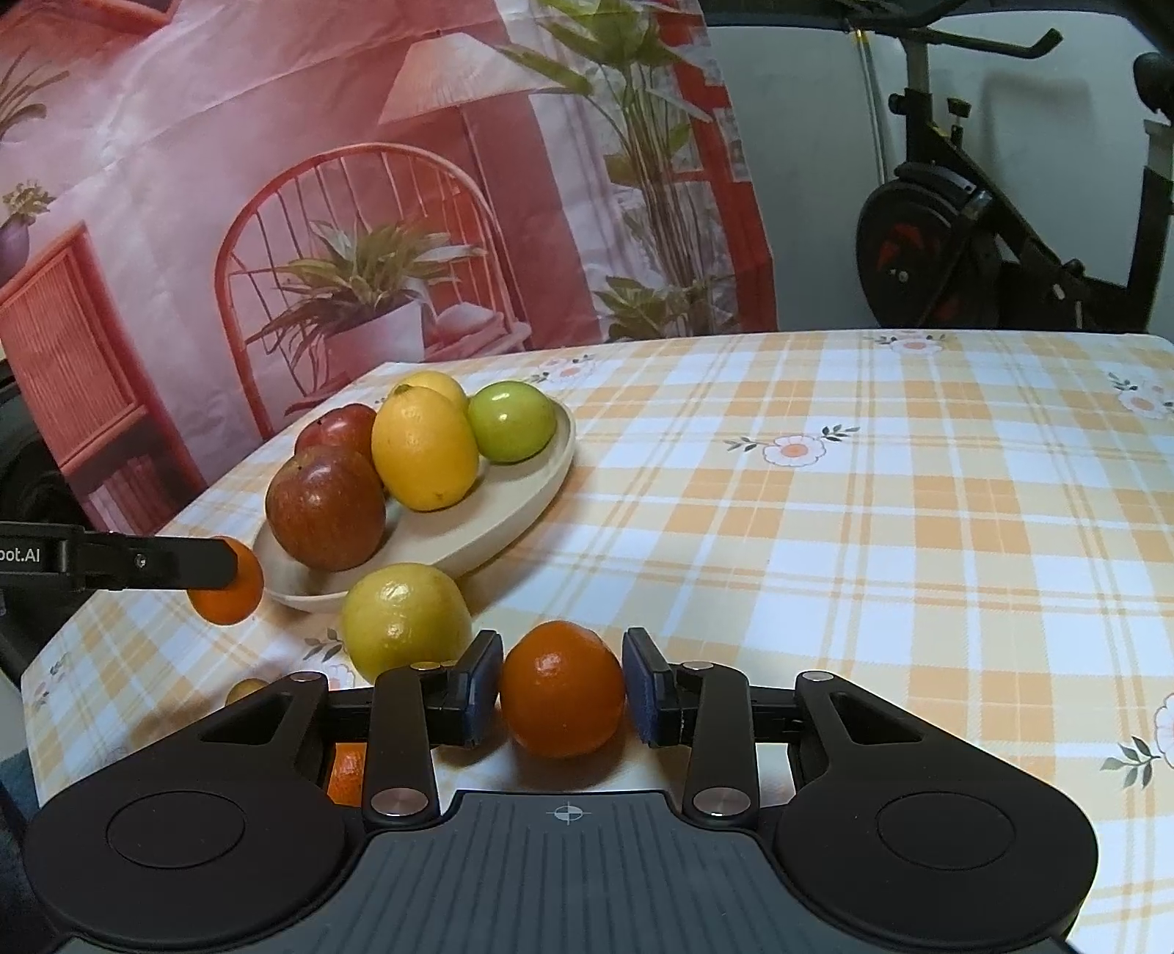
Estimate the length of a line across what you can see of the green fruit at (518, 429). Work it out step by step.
Physical size: about 4.7 cm
Edge pixels: (502, 380), (528, 459)
Size in pixels = sqrt((528 - 502)^2 + (459 - 380)^2) = 83 px
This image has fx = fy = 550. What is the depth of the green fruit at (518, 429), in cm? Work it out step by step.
Distance from the camera = focal length * physical size / size in pixels = 550 * 4.7 / 83 = 31.1 cm
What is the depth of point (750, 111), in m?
1.07
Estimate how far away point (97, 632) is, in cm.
31.5
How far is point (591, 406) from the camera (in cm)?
36.4
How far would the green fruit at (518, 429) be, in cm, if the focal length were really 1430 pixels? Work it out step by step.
Distance from the camera = focal length * physical size / size in pixels = 1430 * 4.7 / 83 = 81.0 cm
